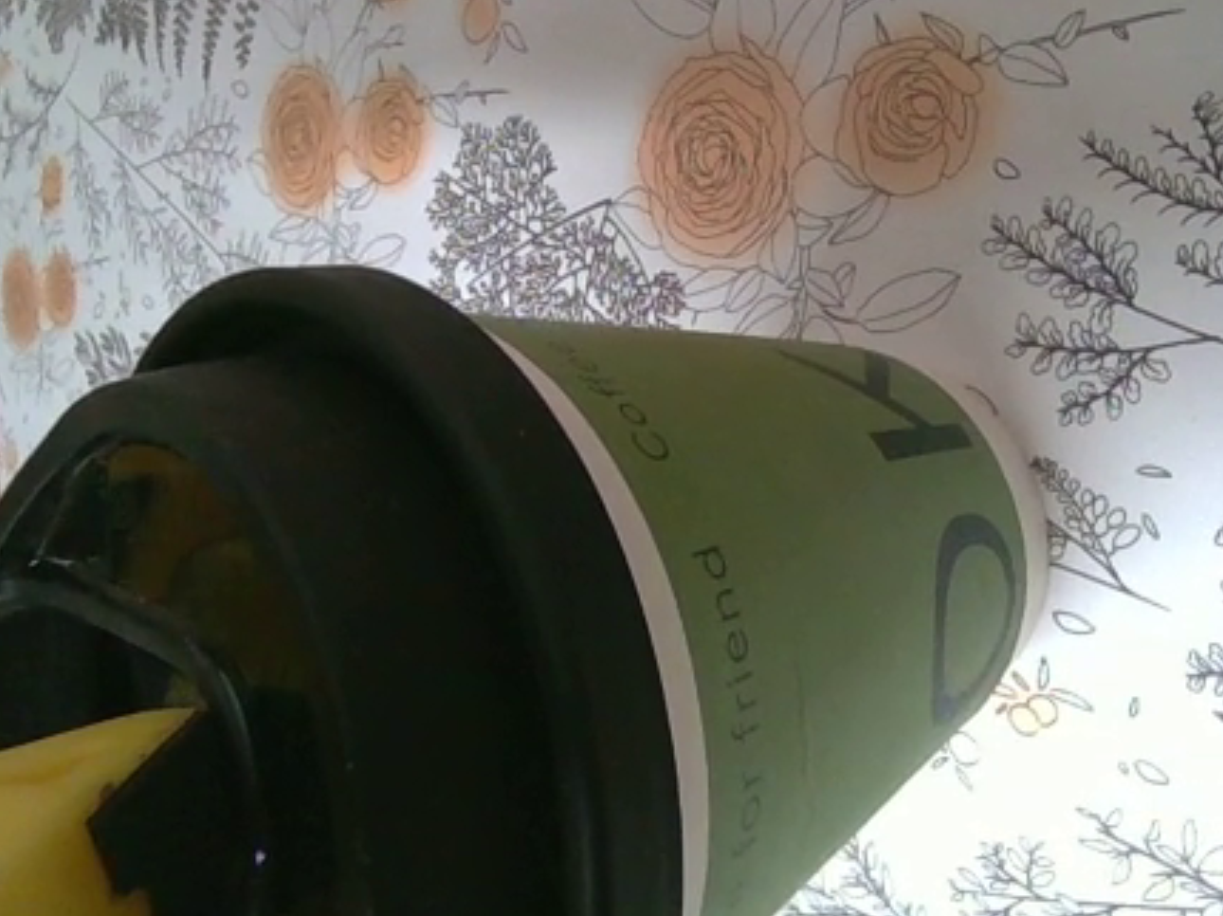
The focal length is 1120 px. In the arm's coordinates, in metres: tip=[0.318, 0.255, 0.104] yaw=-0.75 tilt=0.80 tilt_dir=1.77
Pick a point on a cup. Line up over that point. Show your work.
Cup: at (789, 590)
Spot straight below the gripper: (753, 755)
Error right in the picture: about -0.007 m (measured in the arm's xy plane; from this camera angle, the point appears right of the landing spot)
Error up in the picture: about 0.009 m
Picture right, in the arm's axes = (cos(yaw), sin(yaw)) = (cos(-0.75), sin(-0.75)) = (0.732, -0.682)
Picture up, in the arm's axes = (-sin(yaw), cos(yaw)) = (0.682, 0.732)
Move = error right * picture right + error up * picture up = -0.007 * (0.732, -0.682) + 0.009 * (0.682, 0.732) = (0.001, 0.011) m
Target = tip + move = (0.318, 0.255) + (0.001, 0.011) = (0.319, 0.266) m
Distance to move = sqrt(0.001^2 + 0.011^2) = 0.011 m
Already lined up (within 0.02 m)? 0.011 < 0.02, so yes
